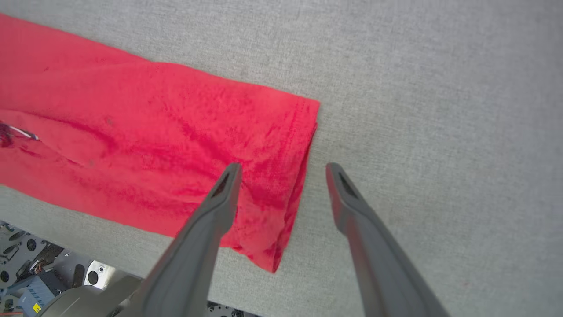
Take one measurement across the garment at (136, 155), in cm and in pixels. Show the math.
Physical span ≈ 13.7 cm
Opposite edges: (118, 222), (162, 62)
Span in pixels = √((162 - 118)² + (222 - 62)²) = 166 px
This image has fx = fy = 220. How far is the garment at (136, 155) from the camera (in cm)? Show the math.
Distance = focal length × physical span / span in pixels = 220 × 13.7 / 166 = 18.2 cm
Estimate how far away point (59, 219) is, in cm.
20.5
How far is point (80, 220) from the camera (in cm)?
20.2
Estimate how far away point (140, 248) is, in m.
0.199
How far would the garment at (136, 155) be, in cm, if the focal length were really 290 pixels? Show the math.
Distance = focal length × physical span / span in pixels = 290 × 13.7 / 166 = 23.9 cm
